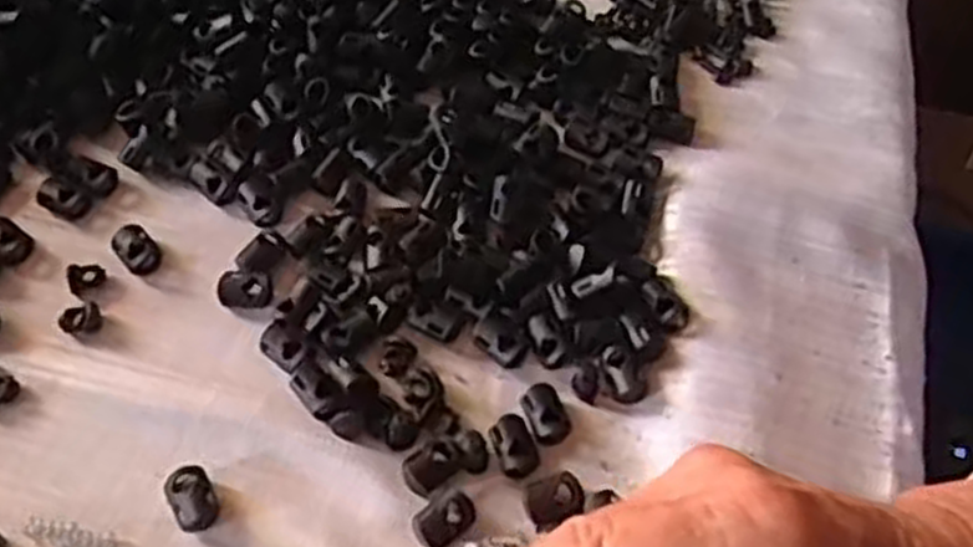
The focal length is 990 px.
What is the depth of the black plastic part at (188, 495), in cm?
32.8
